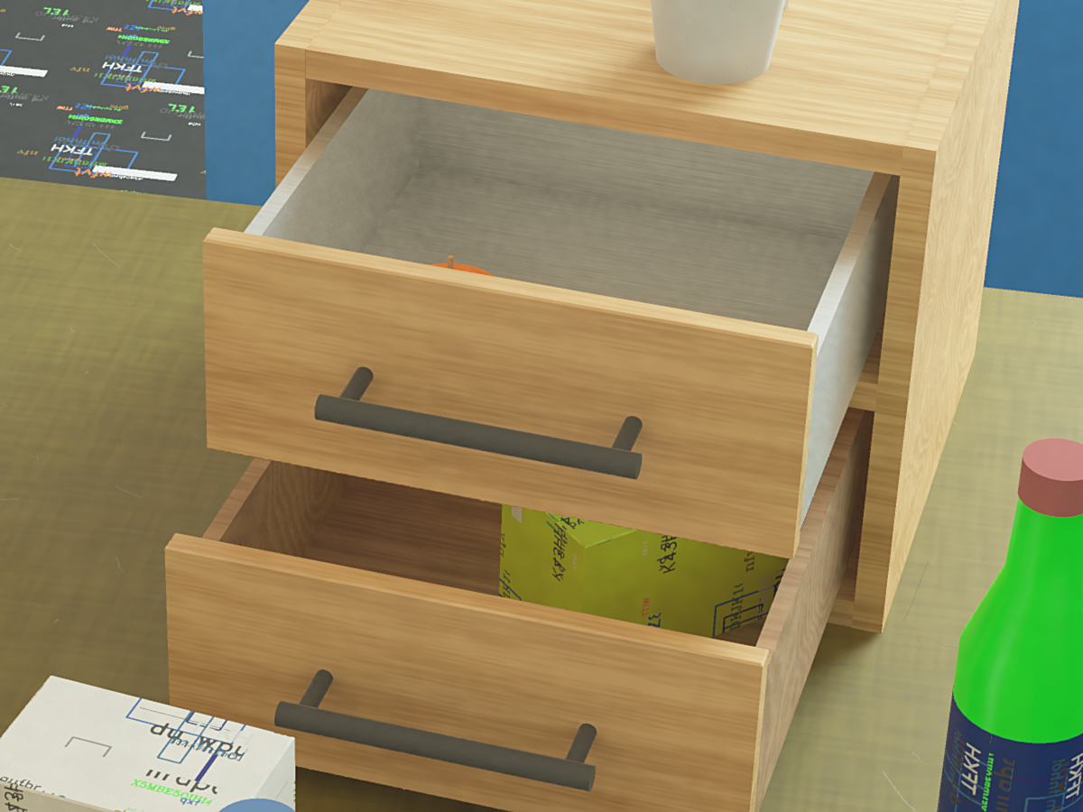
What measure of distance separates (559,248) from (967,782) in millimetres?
374

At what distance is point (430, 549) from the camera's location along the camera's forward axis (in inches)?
62.01

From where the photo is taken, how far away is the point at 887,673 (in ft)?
5.034

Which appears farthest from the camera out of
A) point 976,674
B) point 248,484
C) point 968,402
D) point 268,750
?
point 968,402

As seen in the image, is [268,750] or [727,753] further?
[727,753]

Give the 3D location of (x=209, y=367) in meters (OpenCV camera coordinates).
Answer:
(-0.142, -0.016, 1.401)

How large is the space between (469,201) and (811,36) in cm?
20.2

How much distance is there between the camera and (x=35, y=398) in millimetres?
1708

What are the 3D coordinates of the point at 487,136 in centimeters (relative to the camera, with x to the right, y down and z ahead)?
(-2.7, -13.3, 162.1)

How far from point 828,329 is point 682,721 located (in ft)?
0.570

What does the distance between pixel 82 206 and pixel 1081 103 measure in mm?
895

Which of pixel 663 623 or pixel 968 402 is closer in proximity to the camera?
pixel 663 623

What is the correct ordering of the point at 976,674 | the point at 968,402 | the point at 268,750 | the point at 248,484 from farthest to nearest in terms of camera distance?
the point at 968,402
the point at 248,484
the point at 976,674
the point at 268,750

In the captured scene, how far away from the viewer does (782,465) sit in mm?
1346

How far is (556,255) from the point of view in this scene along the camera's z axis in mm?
1573

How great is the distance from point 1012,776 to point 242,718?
33.9 centimetres

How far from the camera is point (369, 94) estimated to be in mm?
1534

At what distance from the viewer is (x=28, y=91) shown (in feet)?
10.907

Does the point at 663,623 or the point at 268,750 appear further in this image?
the point at 663,623

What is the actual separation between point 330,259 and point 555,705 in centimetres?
20.9

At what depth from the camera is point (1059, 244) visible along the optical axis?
253.0 cm

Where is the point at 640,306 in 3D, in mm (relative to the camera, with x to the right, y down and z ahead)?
(40, -41, 1334)

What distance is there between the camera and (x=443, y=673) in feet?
4.544
